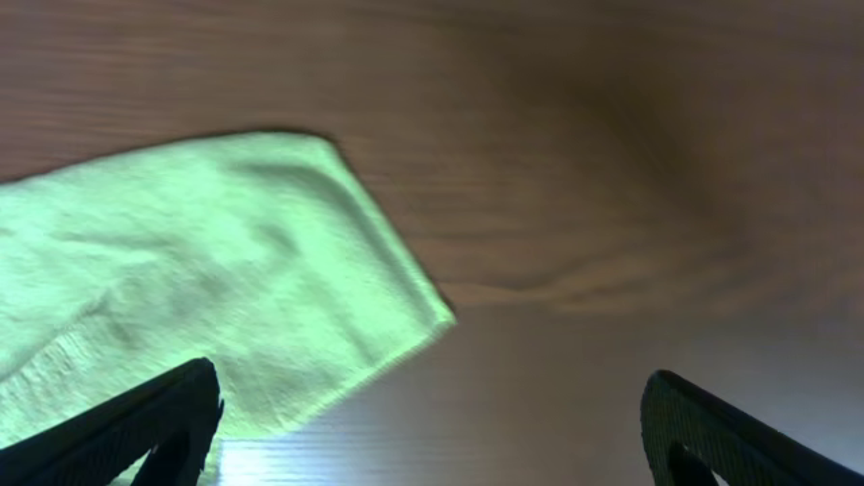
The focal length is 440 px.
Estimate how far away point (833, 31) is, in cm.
31.9
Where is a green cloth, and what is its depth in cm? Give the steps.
Location: (205, 247)
Edge pixels: (223, 137), (227, 437)
Apparent span = sqrt((227 - 223)^2 + (437 - 137)^2) = 300 px
Physical span: about 19.1 cm
Depth = focal length * physical span / apparent span = 440 * 19.1 / 300 = 28.0 cm
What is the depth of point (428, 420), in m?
0.29
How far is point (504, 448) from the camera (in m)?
0.29
